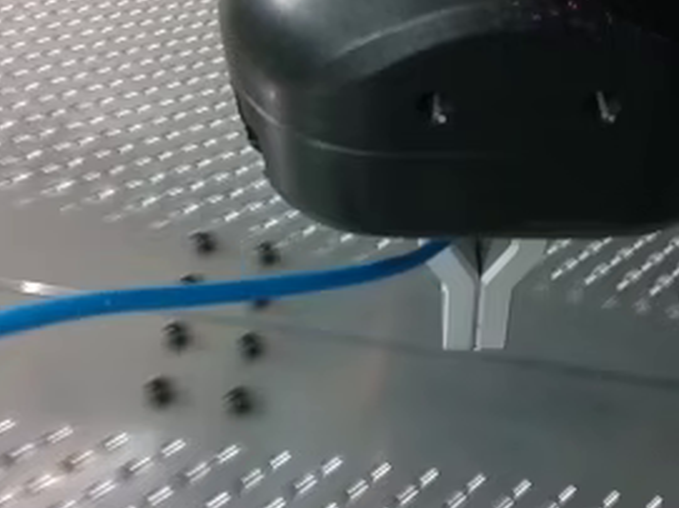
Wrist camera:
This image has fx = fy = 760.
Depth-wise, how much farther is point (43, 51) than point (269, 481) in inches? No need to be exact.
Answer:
7 inches
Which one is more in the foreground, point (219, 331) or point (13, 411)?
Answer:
point (13, 411)
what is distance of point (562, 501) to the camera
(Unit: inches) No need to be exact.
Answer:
12 inches
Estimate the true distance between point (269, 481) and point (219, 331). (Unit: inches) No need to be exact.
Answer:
3 inches
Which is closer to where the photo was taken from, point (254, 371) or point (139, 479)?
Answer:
point (139, 479)
